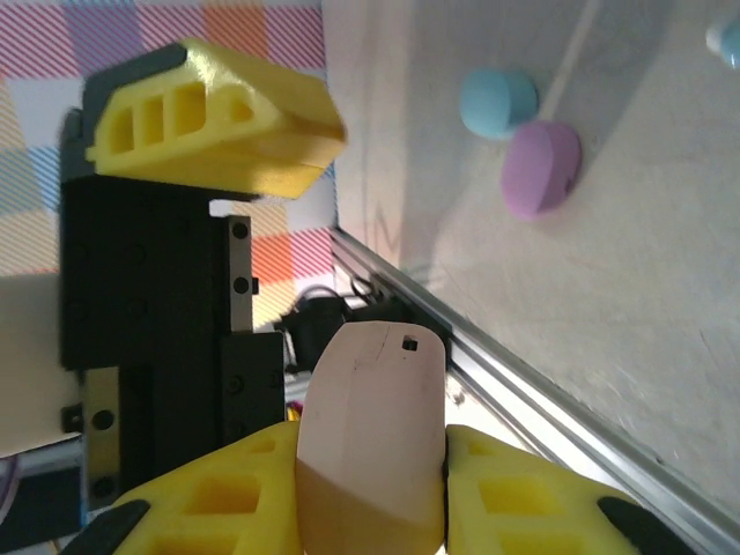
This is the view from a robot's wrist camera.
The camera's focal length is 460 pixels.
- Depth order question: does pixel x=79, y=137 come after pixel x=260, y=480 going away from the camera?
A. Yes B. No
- A.
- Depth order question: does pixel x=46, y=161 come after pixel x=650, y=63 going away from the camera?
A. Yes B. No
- A.
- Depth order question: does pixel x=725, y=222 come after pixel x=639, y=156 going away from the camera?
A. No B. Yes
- A.
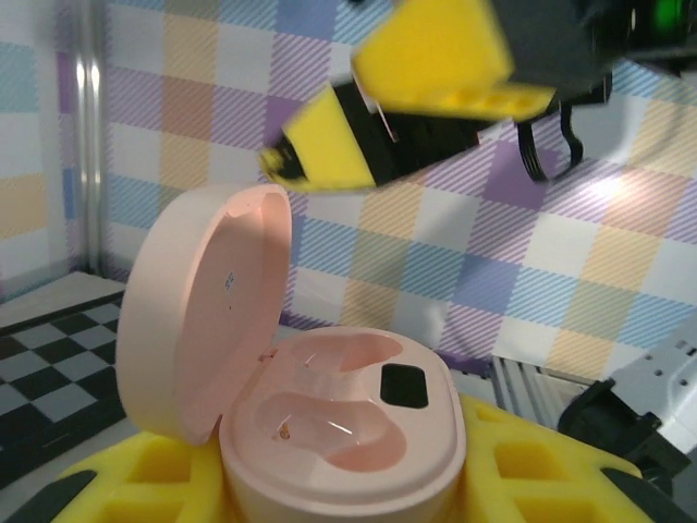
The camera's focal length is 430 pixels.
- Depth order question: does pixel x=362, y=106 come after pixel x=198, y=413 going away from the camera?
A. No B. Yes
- B.
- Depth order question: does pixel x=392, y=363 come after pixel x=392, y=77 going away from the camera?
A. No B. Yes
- A.
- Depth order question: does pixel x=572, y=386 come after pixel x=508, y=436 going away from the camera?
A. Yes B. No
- A.
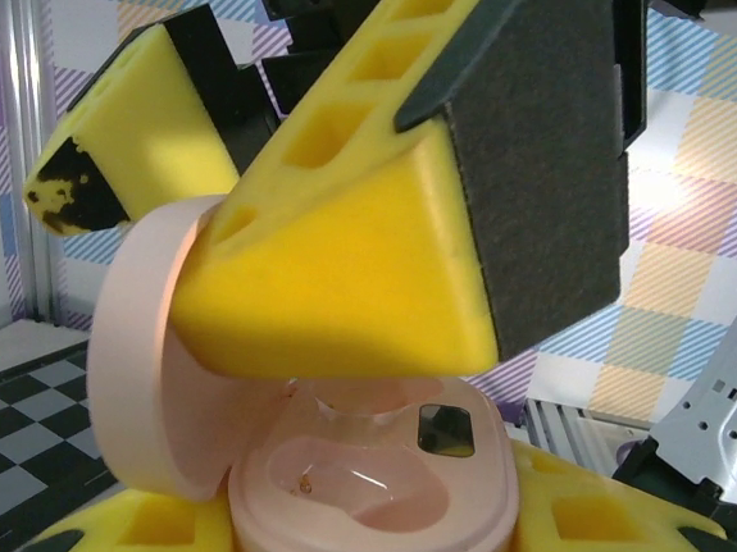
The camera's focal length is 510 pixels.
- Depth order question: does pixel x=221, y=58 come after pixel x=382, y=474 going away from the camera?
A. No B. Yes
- B.
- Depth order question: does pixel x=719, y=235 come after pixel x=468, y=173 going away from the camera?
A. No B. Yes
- B.
